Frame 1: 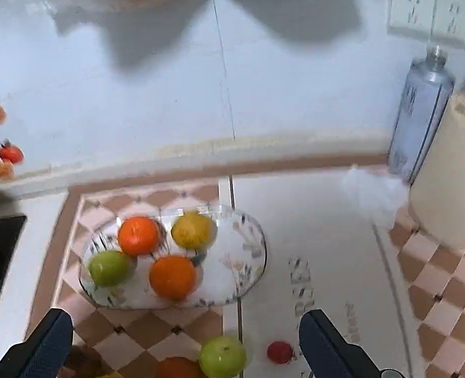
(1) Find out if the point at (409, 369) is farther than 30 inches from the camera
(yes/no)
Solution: No.
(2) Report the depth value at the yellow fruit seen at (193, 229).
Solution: I'd estimate 16.3 inches.
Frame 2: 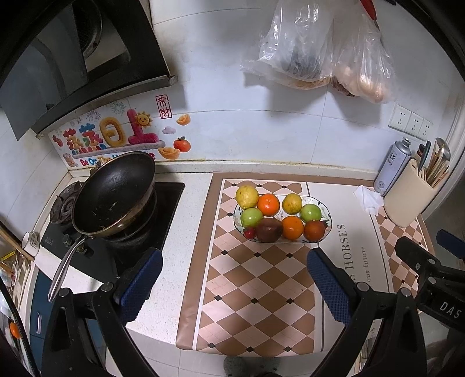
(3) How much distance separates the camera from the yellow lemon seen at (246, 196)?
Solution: Its depth is about 17.8 inches.
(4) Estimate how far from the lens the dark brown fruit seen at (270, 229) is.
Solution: Estimated at 15.4 inches.
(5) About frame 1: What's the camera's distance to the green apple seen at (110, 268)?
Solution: 15.1 inches or so.
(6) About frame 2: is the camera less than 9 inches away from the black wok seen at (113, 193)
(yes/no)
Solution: No.
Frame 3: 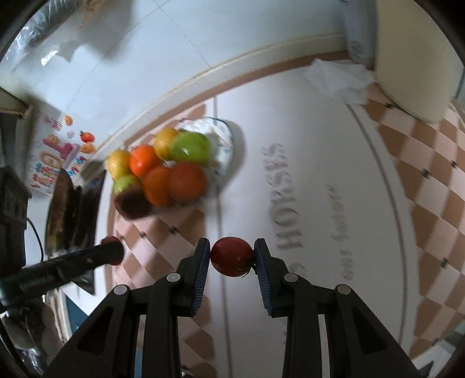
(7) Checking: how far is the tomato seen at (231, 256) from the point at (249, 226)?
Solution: Around 4.0 inches.
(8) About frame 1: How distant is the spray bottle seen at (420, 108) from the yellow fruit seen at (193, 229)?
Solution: Somewhere around 15.7 inches.
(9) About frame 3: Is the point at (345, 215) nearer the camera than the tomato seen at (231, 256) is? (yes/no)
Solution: No.
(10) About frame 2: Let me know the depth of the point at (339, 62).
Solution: Maybe 10.3 inches.
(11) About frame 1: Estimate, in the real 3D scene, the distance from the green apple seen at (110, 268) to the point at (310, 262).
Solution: Close to 11.0 inches.
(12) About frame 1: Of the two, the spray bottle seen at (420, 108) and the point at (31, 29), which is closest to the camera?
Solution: The closer one is the point at (31, 29).
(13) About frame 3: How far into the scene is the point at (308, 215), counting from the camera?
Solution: The depth is 7.5 inches.
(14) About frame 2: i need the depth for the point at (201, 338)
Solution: Estimated at 11.6 inches.
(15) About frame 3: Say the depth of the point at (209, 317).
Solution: About 7.9 inches from the camera.
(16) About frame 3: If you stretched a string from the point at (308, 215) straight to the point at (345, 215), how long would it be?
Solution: The distance is about 1.7 inches.
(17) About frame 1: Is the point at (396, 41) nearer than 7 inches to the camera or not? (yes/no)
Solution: No.
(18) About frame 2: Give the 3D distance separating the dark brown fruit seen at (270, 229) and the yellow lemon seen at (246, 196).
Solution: Roughly 4.3 inches.
